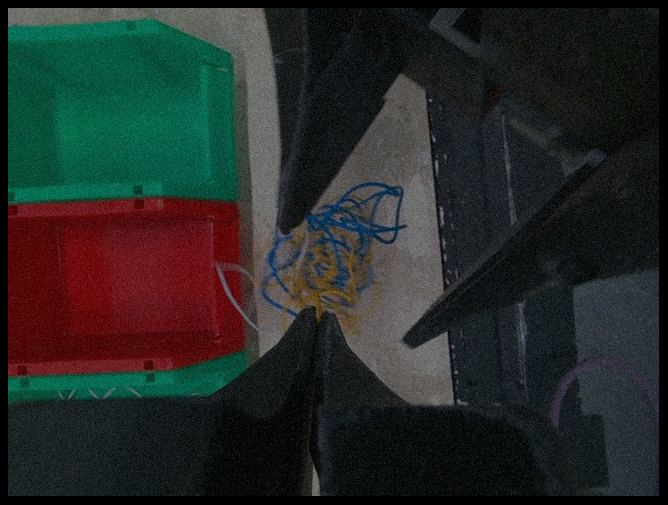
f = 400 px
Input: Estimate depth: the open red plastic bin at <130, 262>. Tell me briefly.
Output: Estimated at 348 millimetres.
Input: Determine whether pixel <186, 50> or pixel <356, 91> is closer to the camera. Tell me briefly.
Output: That's pixel <356, 91>.
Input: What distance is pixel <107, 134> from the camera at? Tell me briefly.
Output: It's roughly 344 millimetres from the lens.
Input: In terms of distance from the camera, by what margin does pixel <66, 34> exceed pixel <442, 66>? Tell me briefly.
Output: Around 147 millimetres deeper.
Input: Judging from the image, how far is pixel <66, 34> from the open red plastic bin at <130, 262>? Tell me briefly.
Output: Around 176 millimetres, point to point.
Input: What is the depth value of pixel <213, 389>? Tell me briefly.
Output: The depth is 313 millimetres.
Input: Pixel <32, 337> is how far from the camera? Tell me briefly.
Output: Roughly 310 millimetres from the viewpoint.
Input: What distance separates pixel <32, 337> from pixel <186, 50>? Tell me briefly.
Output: My estimate is 254 millimetres.
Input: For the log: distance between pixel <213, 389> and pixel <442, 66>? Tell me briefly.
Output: 285 millimetres or so.
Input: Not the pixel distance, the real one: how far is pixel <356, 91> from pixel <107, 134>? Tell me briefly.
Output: approx 301 millimetres
